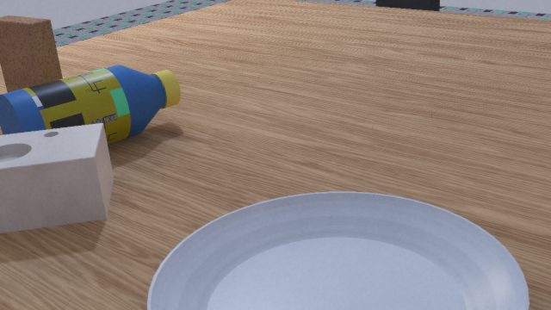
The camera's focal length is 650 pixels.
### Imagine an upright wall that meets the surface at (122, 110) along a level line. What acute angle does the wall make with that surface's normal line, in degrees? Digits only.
85

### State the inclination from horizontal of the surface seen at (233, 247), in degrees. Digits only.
31

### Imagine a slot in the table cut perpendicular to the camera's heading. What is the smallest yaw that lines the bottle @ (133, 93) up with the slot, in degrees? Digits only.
40

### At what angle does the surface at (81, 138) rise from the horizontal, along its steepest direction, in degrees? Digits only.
0

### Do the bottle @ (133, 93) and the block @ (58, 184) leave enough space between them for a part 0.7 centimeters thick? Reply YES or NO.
YES.

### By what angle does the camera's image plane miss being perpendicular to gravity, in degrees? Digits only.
67

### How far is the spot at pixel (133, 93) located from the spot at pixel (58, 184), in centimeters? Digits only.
12.7

